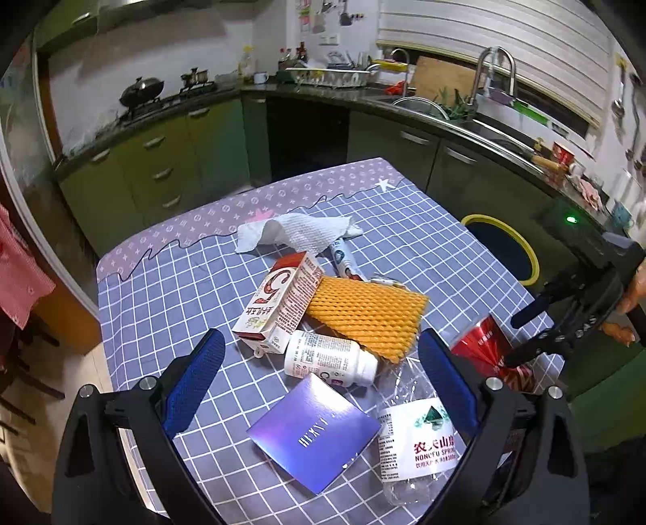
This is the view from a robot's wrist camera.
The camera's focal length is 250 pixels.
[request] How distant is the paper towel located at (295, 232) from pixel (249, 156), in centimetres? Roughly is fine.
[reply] The distance is about 153 centimeters.
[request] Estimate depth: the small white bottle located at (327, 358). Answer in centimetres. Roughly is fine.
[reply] 21 centimeters from the camera.
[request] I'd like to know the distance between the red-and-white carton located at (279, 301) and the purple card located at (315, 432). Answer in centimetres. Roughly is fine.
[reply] Roughly 12 centimeters in a straight line.
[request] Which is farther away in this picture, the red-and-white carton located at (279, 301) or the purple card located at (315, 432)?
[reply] Probably the red-and-white carton.
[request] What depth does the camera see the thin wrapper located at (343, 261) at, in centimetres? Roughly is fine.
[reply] Maybe 31 centimeters.
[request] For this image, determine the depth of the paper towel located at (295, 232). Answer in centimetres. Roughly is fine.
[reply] Looks like 33 centimeters.
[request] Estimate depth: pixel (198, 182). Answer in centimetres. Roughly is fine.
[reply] It's 143 centimeters away.
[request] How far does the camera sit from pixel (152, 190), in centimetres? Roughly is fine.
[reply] Close to 121 centimeters.
